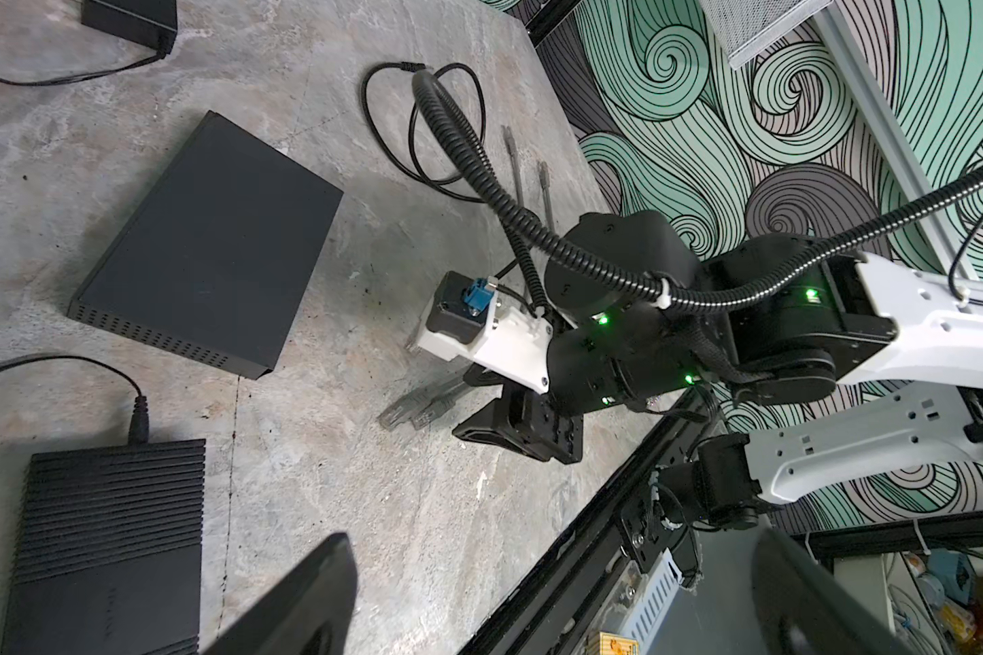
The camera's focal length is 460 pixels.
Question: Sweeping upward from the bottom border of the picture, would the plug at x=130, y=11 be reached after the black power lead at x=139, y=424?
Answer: yes

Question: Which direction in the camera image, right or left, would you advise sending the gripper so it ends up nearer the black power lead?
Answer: left

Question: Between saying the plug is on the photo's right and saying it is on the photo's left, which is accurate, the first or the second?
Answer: the second

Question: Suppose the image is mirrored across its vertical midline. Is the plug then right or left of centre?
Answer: right

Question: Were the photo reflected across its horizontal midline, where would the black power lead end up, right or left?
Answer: left

